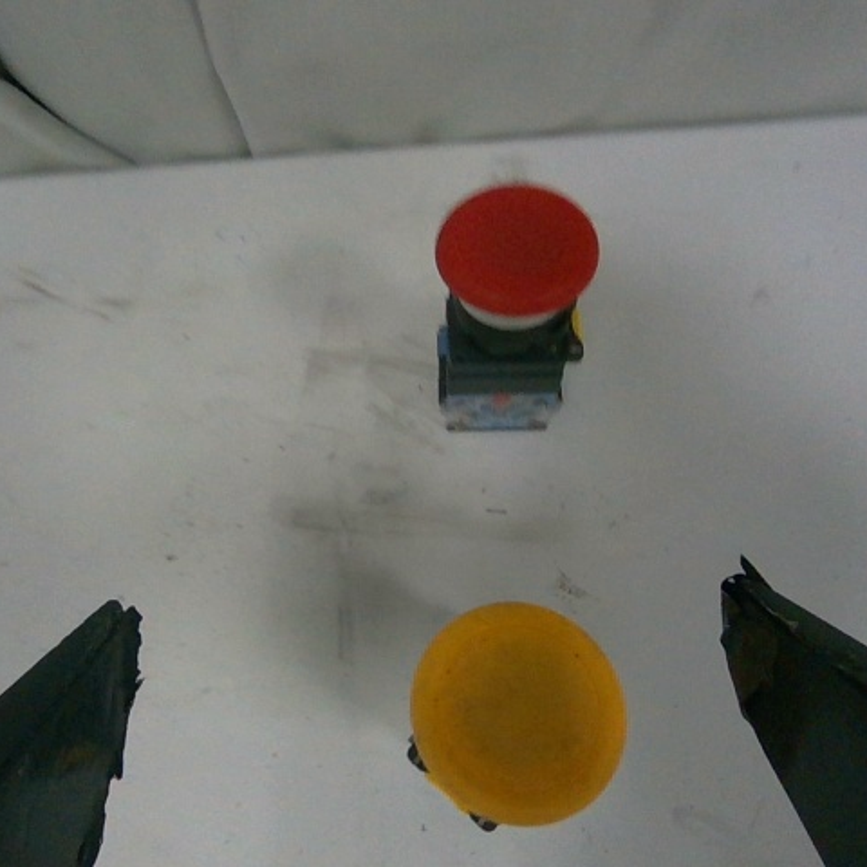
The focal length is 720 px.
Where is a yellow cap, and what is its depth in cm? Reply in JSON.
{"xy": [519, 714], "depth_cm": 12.7}
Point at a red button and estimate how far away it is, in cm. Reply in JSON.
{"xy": [513, 298], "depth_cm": 16.4}
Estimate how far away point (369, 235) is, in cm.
27.1
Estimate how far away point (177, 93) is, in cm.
25.4
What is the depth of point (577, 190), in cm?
26.7
